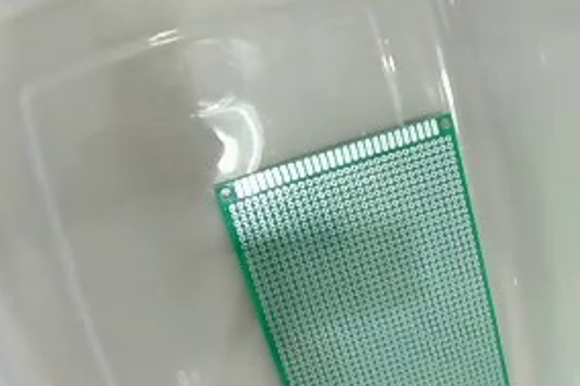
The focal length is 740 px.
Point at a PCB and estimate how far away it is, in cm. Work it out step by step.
Location: (366, 303)
Opposite edges: (267, 341), (482, 267)
Size in the image = √((482 − 267)² + (341 − 267)²) = 227 px
True size ≈ 8.0 cm
Distance from the camera = focal length × true size ÷ size in the image = 740 × 8.0 ÷ 227 = 26.1 cm
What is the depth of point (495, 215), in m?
0.26
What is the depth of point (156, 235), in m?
0.23
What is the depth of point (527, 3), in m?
0.21
